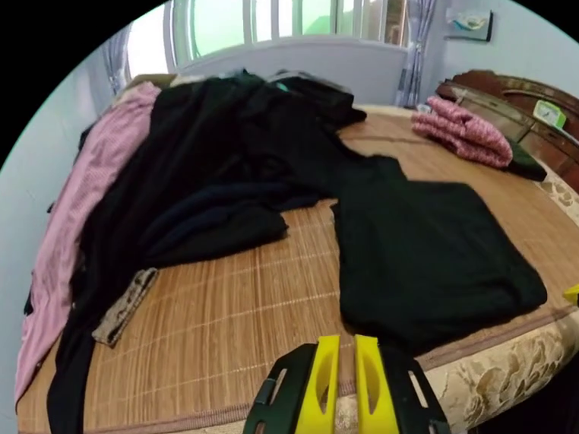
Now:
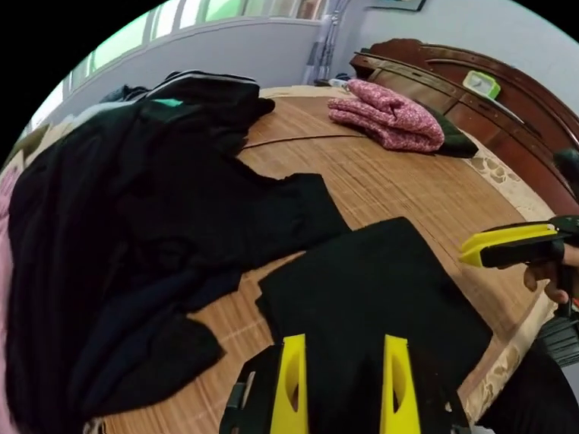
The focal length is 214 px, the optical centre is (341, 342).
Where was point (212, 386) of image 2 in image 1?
[268, 255]
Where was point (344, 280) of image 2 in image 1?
[401, 202]
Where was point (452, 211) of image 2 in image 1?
[514, 208]
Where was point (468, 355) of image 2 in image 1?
[516, 290]
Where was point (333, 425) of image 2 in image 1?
[364, 292]
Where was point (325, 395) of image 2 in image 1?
[364, 267]
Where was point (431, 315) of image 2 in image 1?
[478, 245]
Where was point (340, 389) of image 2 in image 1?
[380, 265]
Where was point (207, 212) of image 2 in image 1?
[304, 156]
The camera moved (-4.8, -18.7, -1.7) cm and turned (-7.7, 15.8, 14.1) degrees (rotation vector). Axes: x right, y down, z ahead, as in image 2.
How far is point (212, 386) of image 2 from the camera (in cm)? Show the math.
In image 1: (268, 255)
Lens distortion: too large to triangulate
Depth: about 25.4 cm
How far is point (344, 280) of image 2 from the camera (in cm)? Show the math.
In image 1: (401, 202)
Lens distortion: too large to triangulate
Depth: about 28.6 cm
